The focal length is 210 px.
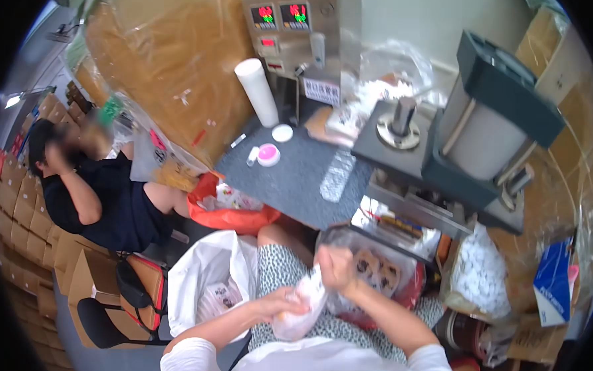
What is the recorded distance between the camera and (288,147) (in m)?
0.56

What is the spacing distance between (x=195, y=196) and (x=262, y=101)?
437mm

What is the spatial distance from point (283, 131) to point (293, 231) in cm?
36.1

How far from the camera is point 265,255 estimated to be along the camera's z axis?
23.17 inches

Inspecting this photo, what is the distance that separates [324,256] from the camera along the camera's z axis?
0.30m

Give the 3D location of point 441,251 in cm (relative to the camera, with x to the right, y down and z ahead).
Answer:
(32.0, 14.5, 35.1)

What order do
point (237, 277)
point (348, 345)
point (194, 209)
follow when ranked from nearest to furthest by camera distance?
point (348, 345) < point (237, 277) < point (194, 209)

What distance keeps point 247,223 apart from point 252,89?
41.1 cm

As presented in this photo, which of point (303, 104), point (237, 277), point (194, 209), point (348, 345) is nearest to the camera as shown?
point (348, 345)

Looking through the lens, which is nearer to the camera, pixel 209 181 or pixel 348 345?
pixel 348 345

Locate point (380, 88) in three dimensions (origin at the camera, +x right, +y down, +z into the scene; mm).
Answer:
(241, -281, 511)

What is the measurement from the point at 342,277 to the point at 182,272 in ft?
1.77

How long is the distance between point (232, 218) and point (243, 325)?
39.2 cm

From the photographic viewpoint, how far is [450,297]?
25.9 cm

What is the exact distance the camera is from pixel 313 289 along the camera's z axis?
30.8cm

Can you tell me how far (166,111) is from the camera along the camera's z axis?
37.1 cm

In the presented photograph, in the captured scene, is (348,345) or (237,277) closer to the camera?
(348,345)

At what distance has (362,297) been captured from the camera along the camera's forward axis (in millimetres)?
298

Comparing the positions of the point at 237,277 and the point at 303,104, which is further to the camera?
the point at 303,104

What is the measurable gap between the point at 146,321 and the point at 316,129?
0.97 meters

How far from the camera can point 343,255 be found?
30.7 cm

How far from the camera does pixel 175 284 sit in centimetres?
53.2

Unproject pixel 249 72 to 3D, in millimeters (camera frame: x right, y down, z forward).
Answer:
(-112, -267, 423)
